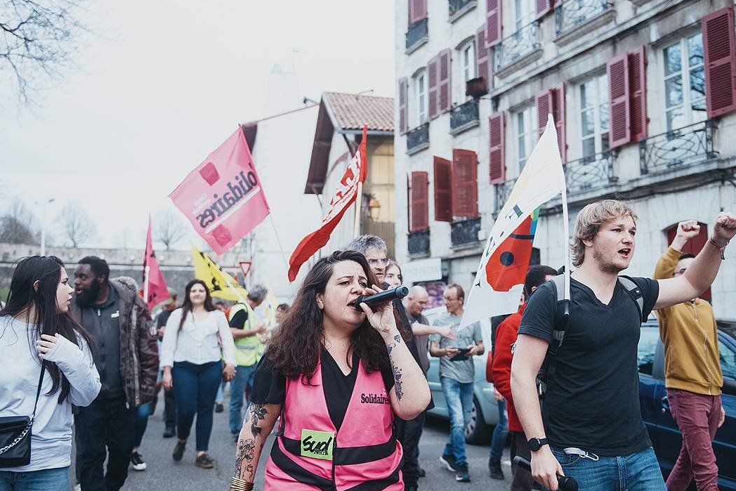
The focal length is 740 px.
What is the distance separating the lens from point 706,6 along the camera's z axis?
39.1 feet

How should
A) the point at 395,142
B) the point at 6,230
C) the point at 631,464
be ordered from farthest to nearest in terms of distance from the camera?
1. the point at 6,230
2. the point at 395,142
3. the point at 631,464

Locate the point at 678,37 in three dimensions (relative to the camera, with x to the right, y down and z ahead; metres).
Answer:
(5.42, -3.63, 12.80)

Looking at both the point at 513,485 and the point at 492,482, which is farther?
the point at 492,482

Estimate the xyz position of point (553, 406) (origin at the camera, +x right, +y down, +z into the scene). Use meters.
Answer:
(0.77, 0.67, 3.10)

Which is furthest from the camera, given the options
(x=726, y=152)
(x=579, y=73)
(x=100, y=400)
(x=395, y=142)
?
(x=395, y=142)

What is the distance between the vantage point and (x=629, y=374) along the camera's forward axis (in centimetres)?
312

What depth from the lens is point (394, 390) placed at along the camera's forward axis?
2934 mm

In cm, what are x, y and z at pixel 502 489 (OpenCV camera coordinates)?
(125, 228, 694)

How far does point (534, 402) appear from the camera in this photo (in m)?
2.97

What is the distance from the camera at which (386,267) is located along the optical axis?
501 cm

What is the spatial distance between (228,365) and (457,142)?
544 inches

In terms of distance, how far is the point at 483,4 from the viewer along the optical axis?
63.7 ft

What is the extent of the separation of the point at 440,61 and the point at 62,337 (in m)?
19.0

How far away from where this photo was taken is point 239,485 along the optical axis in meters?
3.01

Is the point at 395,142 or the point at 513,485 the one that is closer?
the point at 513,485

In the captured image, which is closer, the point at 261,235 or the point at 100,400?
the point at 100,400

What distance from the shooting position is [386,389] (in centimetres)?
297

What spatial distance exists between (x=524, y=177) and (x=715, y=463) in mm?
2626

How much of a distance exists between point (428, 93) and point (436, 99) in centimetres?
72

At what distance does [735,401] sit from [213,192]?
6.24 m

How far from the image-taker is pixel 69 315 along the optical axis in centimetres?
392

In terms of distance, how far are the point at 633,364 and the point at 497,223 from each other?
55.7 inches
